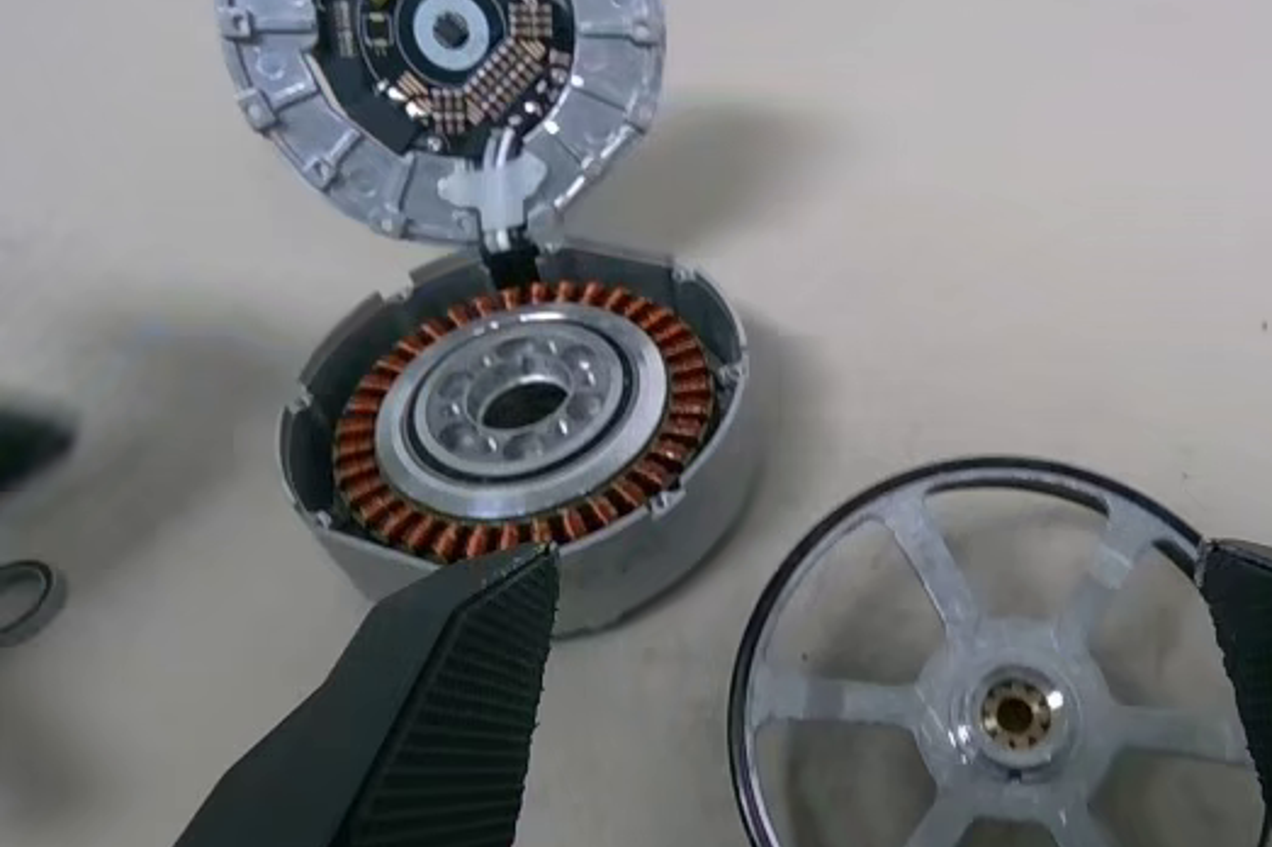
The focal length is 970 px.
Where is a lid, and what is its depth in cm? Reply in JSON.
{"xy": [446, 32], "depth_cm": 21.1}
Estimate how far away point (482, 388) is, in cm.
20.0
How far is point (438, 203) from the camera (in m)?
0.22
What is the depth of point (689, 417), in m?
0.19
